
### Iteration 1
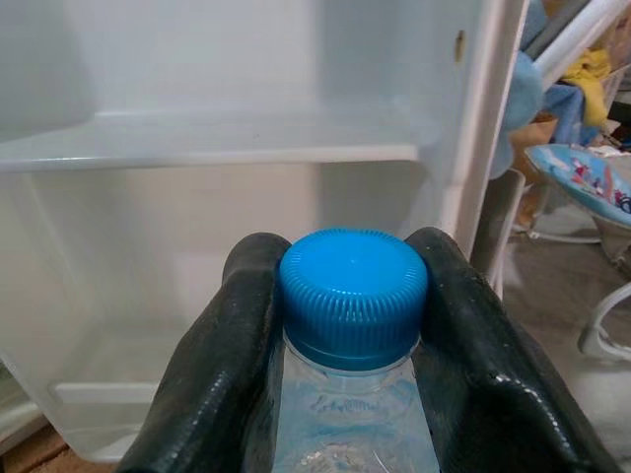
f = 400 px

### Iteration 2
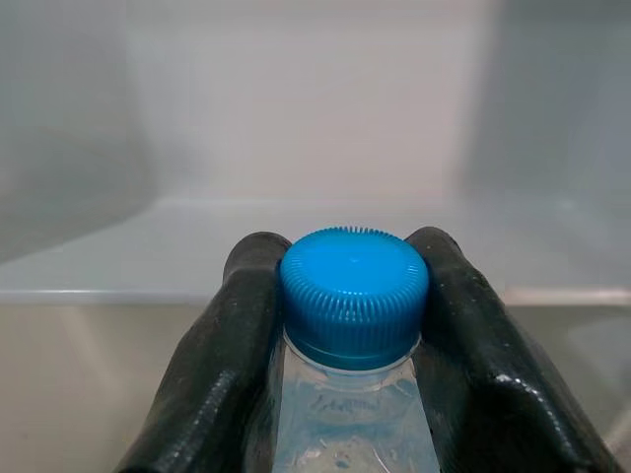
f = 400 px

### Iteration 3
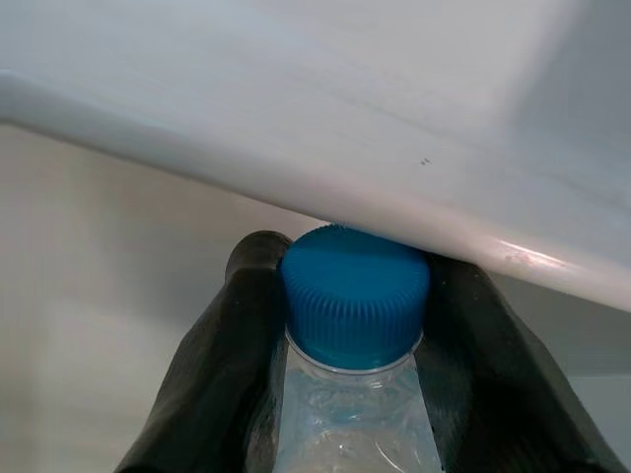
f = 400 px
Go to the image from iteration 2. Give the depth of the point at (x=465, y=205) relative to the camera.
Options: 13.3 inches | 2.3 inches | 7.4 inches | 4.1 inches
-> 7.4 inches
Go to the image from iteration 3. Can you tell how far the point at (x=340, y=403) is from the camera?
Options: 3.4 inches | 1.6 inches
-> 3.4 inches
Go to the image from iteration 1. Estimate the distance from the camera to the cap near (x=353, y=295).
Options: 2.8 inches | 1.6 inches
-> 2.8 inches
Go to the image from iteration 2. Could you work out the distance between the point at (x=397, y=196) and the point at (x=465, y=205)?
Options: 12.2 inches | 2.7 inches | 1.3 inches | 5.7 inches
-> 1.3 inches
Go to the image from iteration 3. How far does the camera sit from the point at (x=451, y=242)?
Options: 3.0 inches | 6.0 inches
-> 3.0 inches
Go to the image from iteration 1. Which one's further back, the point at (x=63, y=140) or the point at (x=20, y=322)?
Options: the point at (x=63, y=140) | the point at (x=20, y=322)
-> the point at (x=20, y=322)
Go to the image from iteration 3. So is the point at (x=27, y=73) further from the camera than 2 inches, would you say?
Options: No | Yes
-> Yes
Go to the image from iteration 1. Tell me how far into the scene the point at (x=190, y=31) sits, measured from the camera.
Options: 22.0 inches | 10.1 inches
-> 10.1 inches
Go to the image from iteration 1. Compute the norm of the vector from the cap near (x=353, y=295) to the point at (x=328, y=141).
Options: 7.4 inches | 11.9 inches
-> 7.4 inches
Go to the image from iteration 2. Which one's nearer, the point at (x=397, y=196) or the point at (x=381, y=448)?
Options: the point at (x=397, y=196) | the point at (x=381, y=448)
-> the point at (x=381, y=448)
